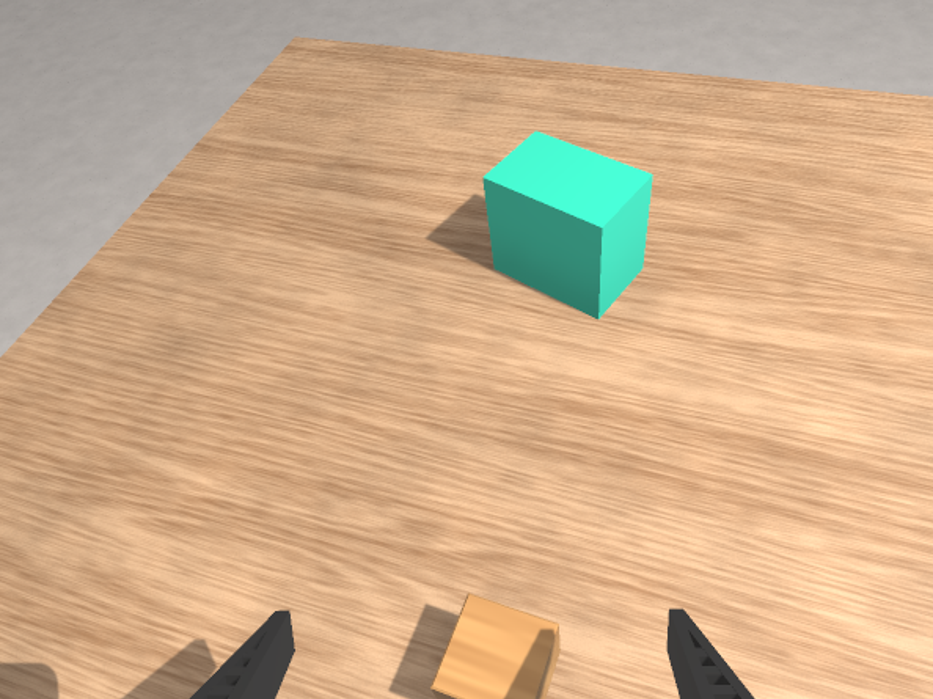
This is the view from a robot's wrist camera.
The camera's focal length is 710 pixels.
Which way is the block near (567, 222) from the hand, and how far along each of the hand's axes in cm?
3.1 cm right, 8.8 cm up, 17.0 cm forward
Which way is the cube near (498, 666) from the hand, and how far along each of the hand's axes in cm?
0.4 cm right, 4.0 cm down, 3.4 cm forward
Which way is pixel (336, 673) from the hand, and how far along each of the hand's axes in cm?
5.7 cm left, 6.6 cm down, 6.1 cm forward
Lateral shift needed to align the end effector with pixel (223, 467) in cm?
12.3 cm left
In gripper-forward terms, how far away is pixel (106, 464) from the tips in cm?
roughly 14.0 cm
Compute the distance along the gripper's forward axis from the finger tips to pixel (223, 467). In cm, please.
roughly 13.5 cm
